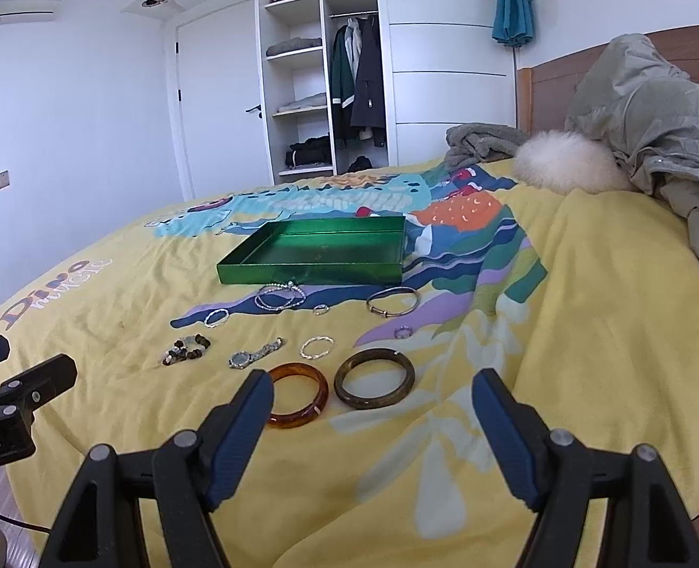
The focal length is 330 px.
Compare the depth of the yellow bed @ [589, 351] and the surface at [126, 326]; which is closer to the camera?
The yellow bed @ [589, 351].

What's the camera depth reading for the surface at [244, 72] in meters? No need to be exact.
Around 2.04 m.

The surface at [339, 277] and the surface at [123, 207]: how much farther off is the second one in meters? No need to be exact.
Around 1.48 m.

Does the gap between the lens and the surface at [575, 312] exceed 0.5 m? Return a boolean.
False

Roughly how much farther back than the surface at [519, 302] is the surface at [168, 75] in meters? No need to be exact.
Around 1.76 m.

